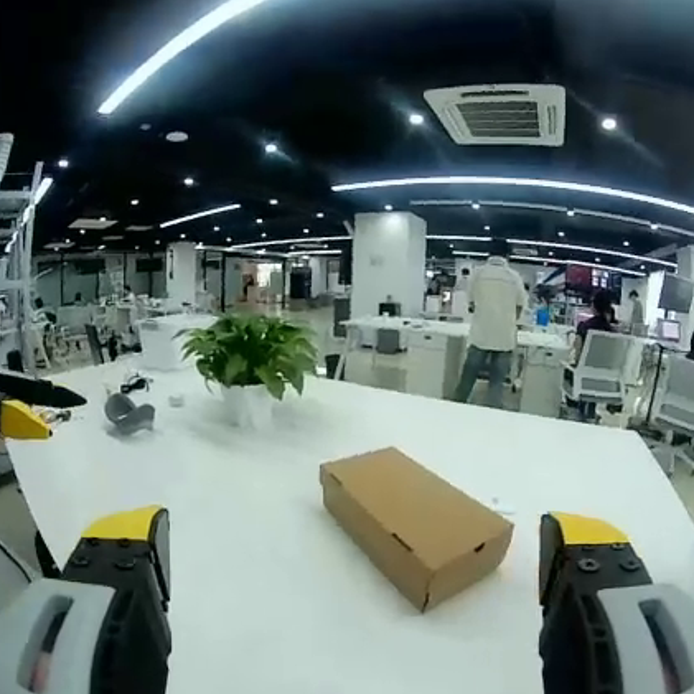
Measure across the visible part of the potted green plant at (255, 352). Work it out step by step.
Physical size ≈ 25.7 cm
Edge pixels: (216, 383), (292, 325)
Size in pixels = √((292 - 216)² + (383 - 325)²) = 96 px
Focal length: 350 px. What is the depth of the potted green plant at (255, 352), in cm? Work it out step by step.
Depth = focal length × physical size / size in pixels = 350 × 25.7 / 96 = 93.7 cm
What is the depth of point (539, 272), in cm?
555.8
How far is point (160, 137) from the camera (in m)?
2.628
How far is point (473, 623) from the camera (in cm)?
32.6
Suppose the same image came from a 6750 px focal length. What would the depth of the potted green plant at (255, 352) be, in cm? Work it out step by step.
Depth = focal length × physical size / size in pixels = 6750 × 25.7 / 96 = 1807.0 cm
